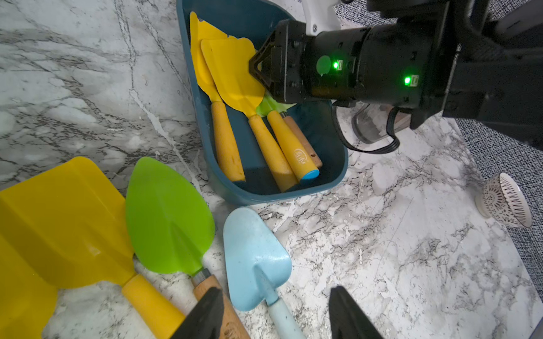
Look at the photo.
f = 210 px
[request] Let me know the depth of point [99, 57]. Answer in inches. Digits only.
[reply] 8.7
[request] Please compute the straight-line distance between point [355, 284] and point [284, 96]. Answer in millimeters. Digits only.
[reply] 231
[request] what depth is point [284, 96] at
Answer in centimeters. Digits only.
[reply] 19.5
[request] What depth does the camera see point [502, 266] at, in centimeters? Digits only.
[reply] 42.9
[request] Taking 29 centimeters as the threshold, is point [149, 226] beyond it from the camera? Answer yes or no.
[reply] no
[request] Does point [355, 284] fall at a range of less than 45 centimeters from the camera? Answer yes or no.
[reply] yes
